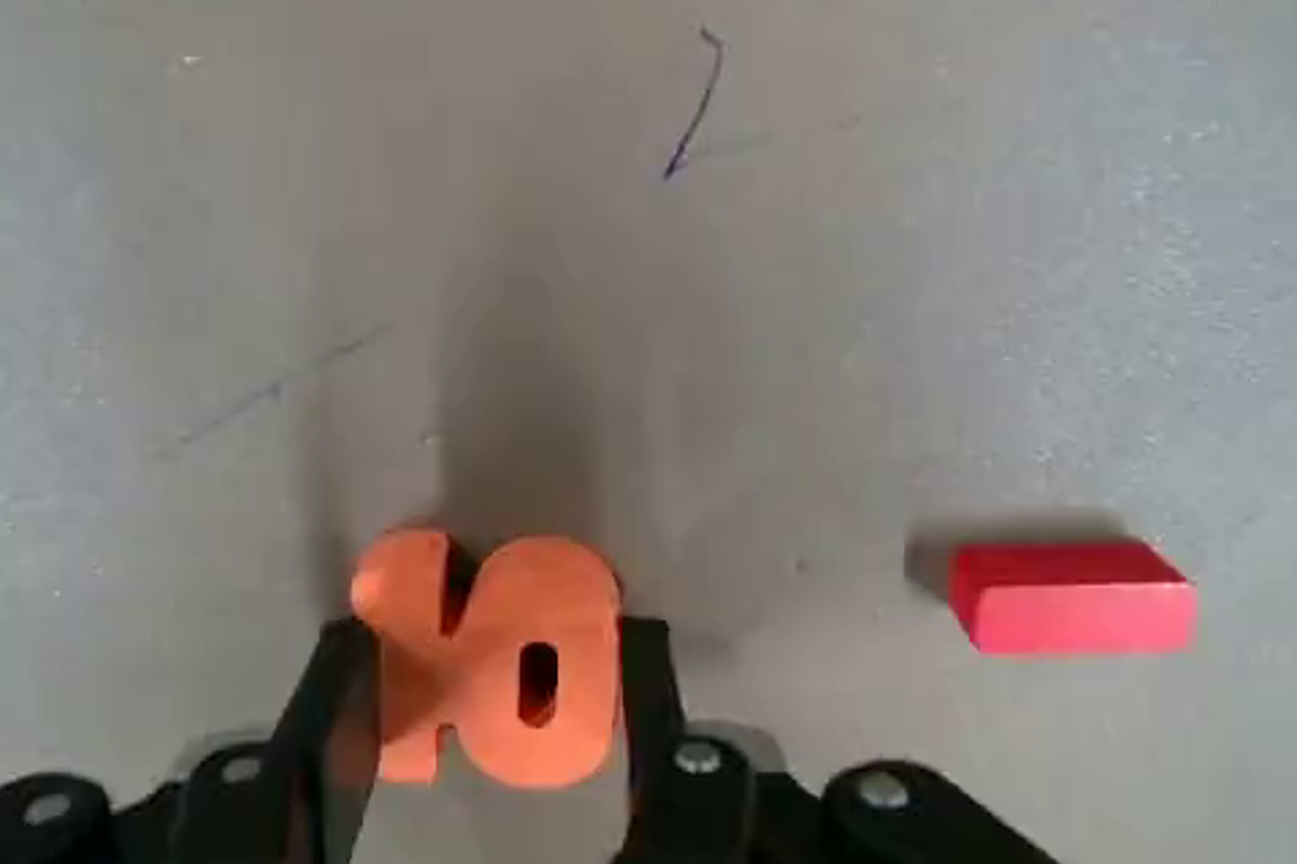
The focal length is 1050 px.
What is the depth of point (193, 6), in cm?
14.3
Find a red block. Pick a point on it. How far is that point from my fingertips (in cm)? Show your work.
Where the fingertips would meet: at (503, 667), depth ≈ 15.6 cm
Red block: at (1030, 599), depth ≈ 15.4 cm
Ahead = object depth - fingertip depth = 15.4 - 15.6 = -0.2 cm
Right of the fingertips ≈ 7.8 cm
Down from the fingertips ≈ -1.0 cm
Straight-line distance = √(ahead² + right² + down²) = √((-0.2)² + 7.8² + (-1.0)²) = 7.9 cm
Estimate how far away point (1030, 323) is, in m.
0.154
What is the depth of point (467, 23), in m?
0.143
